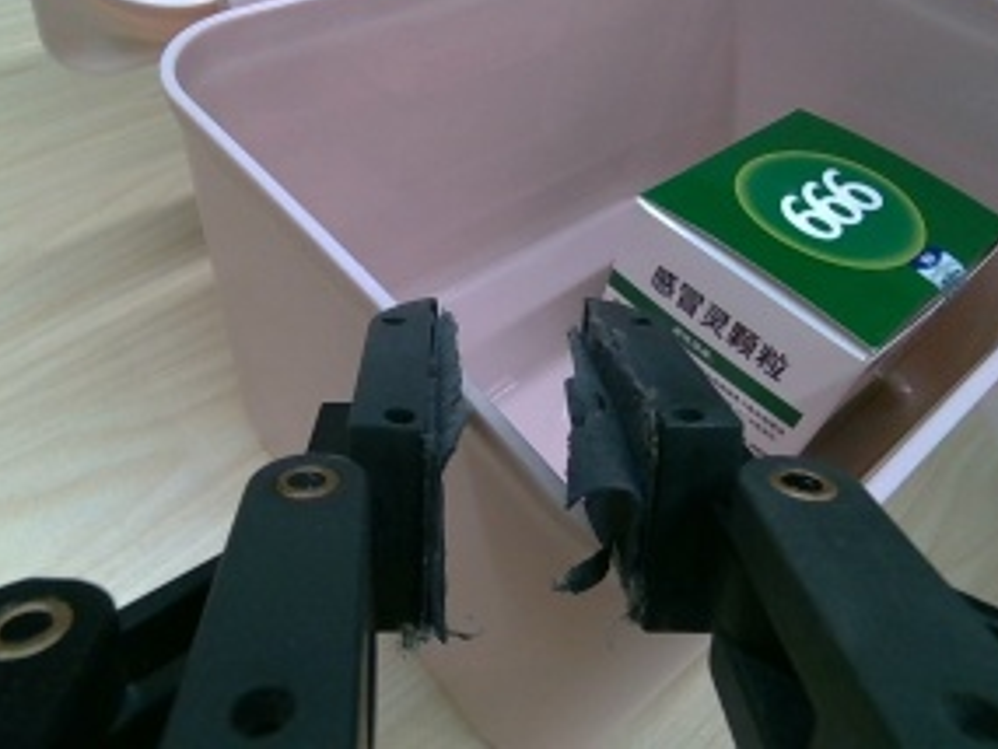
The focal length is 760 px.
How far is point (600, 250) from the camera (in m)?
0.310
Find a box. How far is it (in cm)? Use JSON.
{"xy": [807, 243], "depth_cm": 21.0}
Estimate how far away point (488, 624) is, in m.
0.147
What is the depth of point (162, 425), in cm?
24.4
